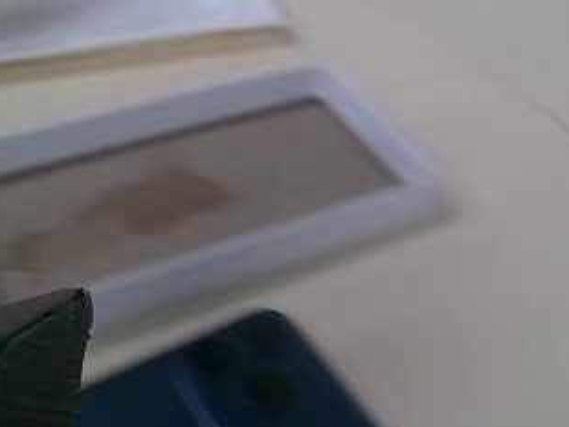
Are the camera and the spot at pixel 0,319 separated by more than 50 millimetres? Answer in JSON. Answer: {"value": true}
depth of the spot at pixel 443,235
I need it in millimetres. Answer in JSON. Answer: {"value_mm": 256}
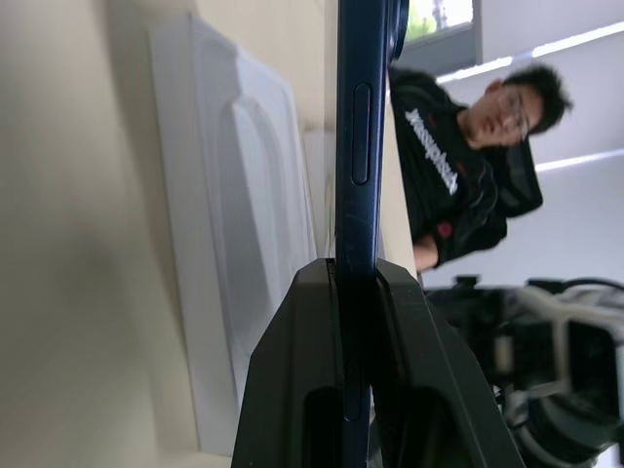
Are the camera and the spot at pixel 295,288 separated by more than 60 millimetres? Answer in JSON. Answer: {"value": true}
depth of the spot at pixel 496,347
I need it in millimetres. Answer in JSON. Answer: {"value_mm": 208}
